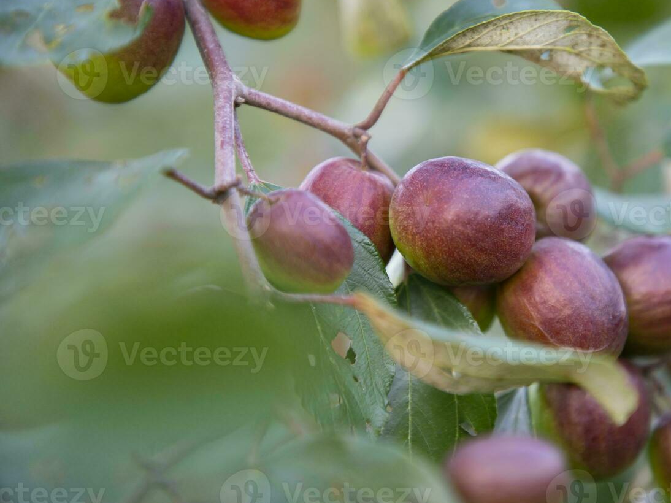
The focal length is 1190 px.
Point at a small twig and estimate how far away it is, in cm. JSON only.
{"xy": [318, 123], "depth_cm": 21.9}
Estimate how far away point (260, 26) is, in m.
0.234
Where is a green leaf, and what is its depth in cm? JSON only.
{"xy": [494, 361], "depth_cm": 18.2}
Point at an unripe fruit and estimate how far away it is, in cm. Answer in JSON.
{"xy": [462, 221], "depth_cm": 20.6}
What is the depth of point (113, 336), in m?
0.167
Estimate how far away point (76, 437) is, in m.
0.165
